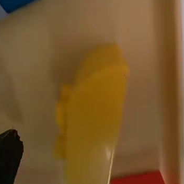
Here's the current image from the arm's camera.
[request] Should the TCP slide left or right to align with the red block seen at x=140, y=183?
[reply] right
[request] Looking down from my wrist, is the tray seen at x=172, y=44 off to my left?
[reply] no
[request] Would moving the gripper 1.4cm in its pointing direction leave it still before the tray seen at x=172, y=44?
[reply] yes
